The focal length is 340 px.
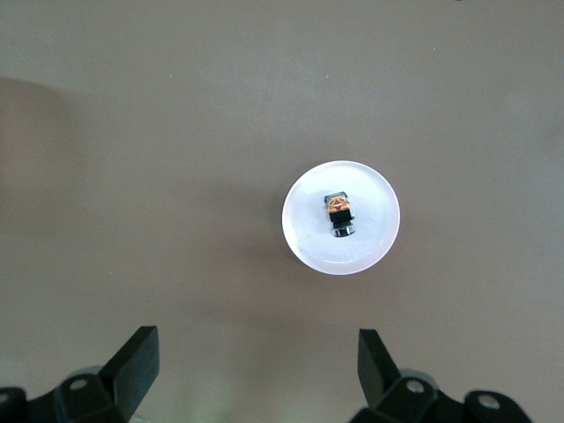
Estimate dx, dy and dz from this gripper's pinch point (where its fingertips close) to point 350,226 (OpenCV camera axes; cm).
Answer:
(11.4, -3.8, 37.0)

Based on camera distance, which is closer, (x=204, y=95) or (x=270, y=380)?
(x=204, y=95)

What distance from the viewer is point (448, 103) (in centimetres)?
51.9

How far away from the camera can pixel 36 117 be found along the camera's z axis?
55.1 cm

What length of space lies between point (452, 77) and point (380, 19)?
0.139m

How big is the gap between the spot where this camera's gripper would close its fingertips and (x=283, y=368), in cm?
50.7

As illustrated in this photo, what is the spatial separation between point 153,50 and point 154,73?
0.034 metres

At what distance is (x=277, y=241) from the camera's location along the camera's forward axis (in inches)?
22.58

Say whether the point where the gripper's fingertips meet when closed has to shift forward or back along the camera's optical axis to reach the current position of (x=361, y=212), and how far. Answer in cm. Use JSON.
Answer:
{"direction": "forward", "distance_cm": 38.9}

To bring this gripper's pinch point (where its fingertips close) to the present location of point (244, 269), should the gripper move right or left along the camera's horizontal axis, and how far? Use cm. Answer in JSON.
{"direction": "left", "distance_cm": 5.7}

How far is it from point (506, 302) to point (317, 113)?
451mm

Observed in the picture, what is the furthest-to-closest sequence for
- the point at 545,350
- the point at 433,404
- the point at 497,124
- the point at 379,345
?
the point at 545,350 > the point at 497,124 > the point at 379,345 > the point at 433,404

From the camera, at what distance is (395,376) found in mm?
113

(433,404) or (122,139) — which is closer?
(433,404)

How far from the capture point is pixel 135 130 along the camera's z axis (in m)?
0.549

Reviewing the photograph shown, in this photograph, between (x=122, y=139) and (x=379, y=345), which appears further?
(x=122, y=139)

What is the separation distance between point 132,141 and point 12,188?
23.0 centimetres

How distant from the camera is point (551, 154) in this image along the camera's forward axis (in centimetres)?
52.6

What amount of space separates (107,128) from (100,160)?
55 millimetres

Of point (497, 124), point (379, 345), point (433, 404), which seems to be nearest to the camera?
point (433, 404)

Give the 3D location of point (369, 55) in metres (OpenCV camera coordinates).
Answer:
(0.129, -0.237, 0.511)

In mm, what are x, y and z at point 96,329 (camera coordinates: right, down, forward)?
(-344, 214, 621)

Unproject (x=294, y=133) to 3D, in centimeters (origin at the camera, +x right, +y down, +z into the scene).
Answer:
(1.7, -12.5, 53.8)

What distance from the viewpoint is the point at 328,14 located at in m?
0.504

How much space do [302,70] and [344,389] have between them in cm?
55.6

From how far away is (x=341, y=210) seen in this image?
1.722 feet

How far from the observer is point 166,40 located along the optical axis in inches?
20.50
